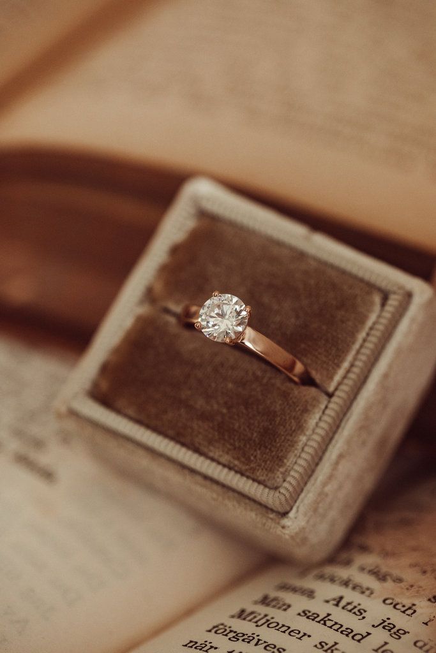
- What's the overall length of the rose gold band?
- Approximately 1.9 cm.
